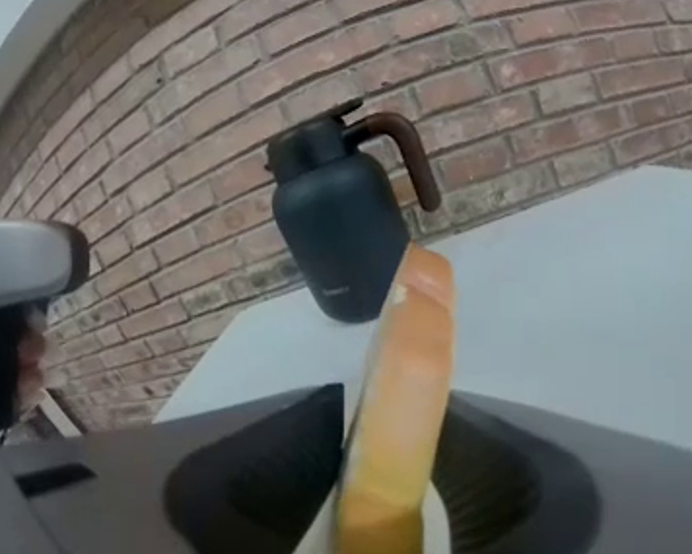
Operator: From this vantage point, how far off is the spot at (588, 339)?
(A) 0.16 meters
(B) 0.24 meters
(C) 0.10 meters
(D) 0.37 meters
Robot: A
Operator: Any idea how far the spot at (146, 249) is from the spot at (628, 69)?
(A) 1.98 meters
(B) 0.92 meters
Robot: B
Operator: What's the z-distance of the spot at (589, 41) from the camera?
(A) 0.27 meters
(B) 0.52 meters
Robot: A
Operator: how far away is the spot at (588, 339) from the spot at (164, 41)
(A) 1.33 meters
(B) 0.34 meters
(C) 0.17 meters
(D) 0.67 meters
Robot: D
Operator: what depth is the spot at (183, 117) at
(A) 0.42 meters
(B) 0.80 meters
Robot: A
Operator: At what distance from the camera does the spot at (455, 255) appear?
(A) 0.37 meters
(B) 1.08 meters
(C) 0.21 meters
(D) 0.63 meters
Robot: A
